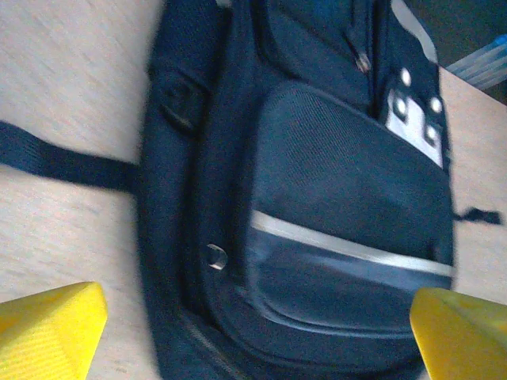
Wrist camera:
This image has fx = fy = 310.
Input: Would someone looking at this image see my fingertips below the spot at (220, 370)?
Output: No.
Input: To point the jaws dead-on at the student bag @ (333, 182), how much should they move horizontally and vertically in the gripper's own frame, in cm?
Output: 5.4 cm to the right and 2.4 cm down.
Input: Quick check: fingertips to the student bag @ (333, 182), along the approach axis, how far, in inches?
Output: Around 5.3 in.
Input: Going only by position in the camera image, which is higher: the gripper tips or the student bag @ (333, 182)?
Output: The student bag @ (333, 182).
